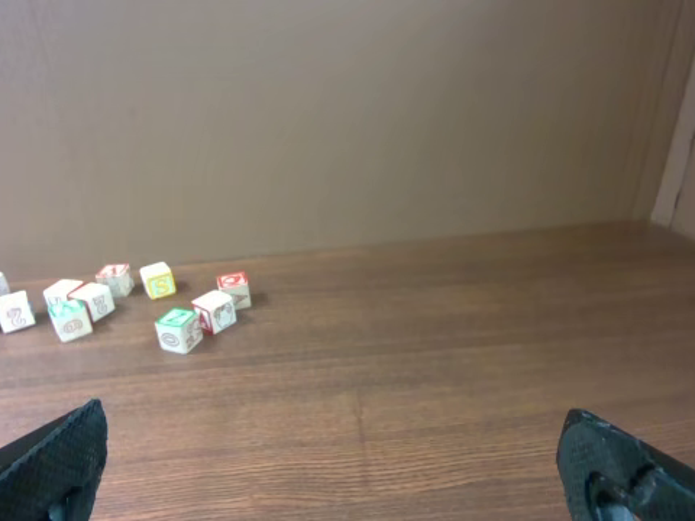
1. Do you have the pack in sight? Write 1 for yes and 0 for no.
0
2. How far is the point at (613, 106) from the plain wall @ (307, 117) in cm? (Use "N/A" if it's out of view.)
39.1 cm
